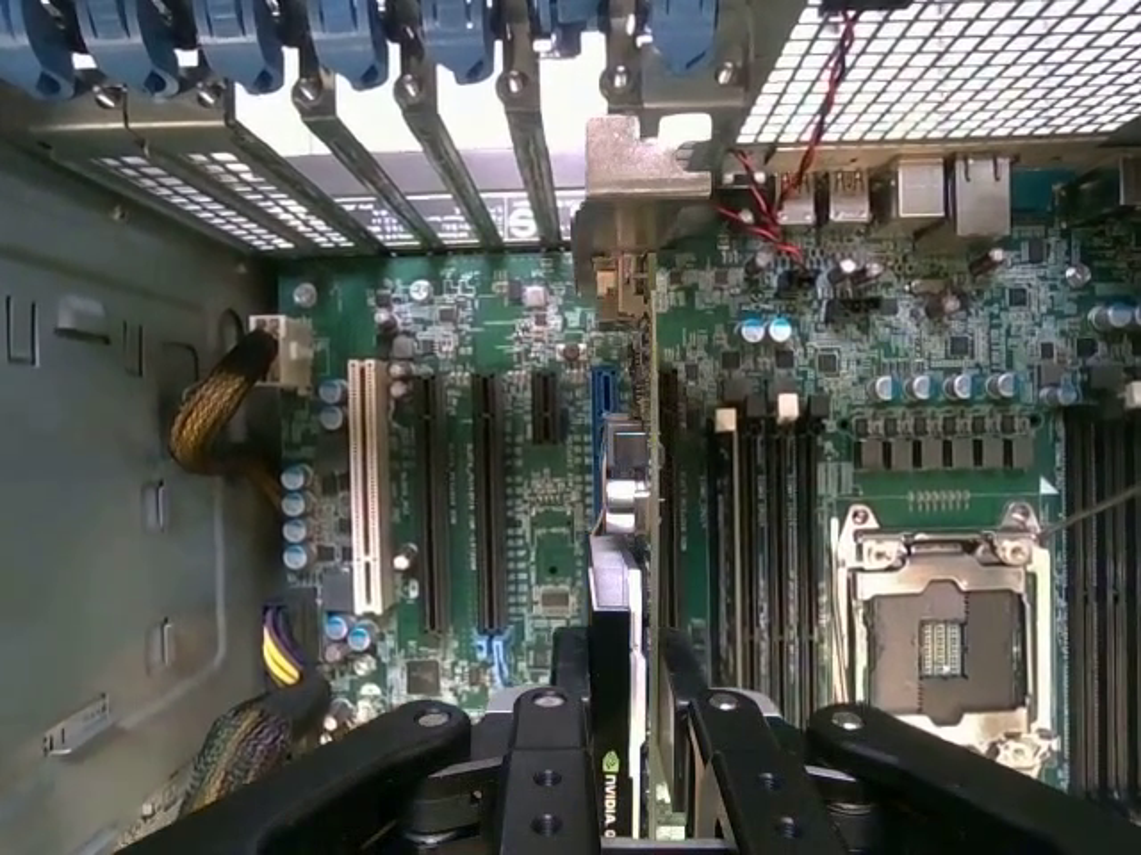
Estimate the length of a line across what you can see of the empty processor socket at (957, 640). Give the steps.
Actual size ≈ 7.4 cm
Edge pixels: (842, 642), (1052, 640)
Apparent size = √((1052 - 842)² + (642 - 640)²) = 210 px
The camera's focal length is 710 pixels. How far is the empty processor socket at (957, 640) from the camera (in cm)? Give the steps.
Distance from the camera = focal length × actual size / apparent size = 710 × 7.4 / 210 = 25.0 cm
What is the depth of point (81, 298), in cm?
16.4
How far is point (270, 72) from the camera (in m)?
0.13
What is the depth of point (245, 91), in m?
0.14
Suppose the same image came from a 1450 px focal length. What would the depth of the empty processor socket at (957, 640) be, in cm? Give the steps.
Distance from the camera = focal length × actual size / apparent size = 1450 × 7.4 / 210 = 51.1 cm
